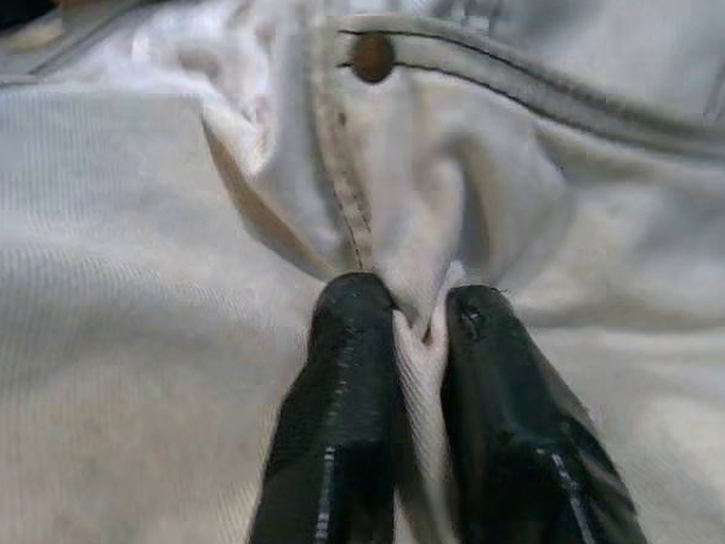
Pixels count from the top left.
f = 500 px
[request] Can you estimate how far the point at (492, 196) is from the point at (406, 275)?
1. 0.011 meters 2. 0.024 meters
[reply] 2.
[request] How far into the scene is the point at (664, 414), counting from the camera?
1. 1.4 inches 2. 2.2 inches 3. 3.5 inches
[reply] 3.
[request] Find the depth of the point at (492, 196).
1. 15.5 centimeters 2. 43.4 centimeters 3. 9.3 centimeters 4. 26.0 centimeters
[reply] 3.
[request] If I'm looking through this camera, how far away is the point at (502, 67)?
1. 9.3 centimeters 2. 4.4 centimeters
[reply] 1.
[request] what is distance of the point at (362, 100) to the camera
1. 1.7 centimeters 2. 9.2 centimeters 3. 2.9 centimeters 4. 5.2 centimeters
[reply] 2.
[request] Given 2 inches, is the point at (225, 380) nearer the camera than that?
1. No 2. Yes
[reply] 1.
